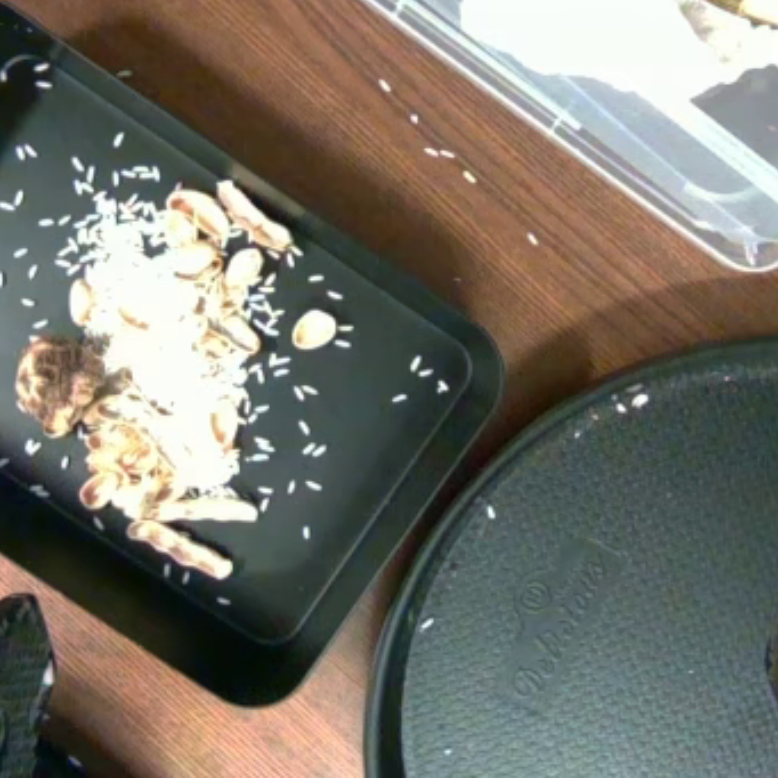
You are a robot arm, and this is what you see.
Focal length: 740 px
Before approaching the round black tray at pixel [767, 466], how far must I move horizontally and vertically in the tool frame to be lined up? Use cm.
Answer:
Right 15.9 cm, down 11.5 cm.
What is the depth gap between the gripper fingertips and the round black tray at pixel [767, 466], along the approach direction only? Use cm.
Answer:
21.1 cm.
